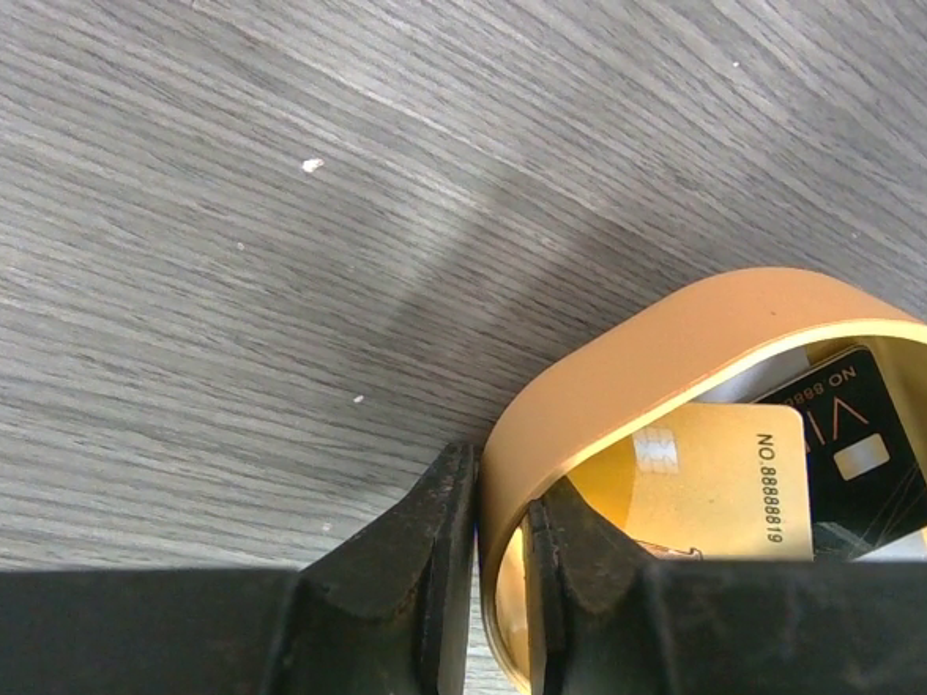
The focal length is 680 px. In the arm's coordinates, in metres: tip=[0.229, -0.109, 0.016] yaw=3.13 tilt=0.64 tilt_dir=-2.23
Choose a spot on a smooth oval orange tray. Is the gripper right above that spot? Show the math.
Smooth oval orange tray: at (722, 308)
Going straight down, the gripper lands at: (487, 454)
Error right in the image ≈ 0.029 m
Error up in the image ≈ 0.040 m
Image right, in the arm's axes = (cos(yaw), sin(yaw)) = (cos(3.13), sin(3.13)) = (-1.000, 0.012)
Image up, in the arm's axes = (-sin(yaw), cos(yaw)) = (-0.012, -1.000)
Move = error right × image right + error up × image up = 0.029 × (-1.000, 0.012) + 0.040 × (-0.012, -1.000) = (-0.029, -0.040) m
Target = tip + move = (0.229, -0.109) + (-0.029, -0.040) = (0.200, -0.149) m
Length of the move = √((-0.029)² + (-0.040)²) = 0.049 m
Lined up (within 0.02 m)? 0.049 ≥ 0.02, so no
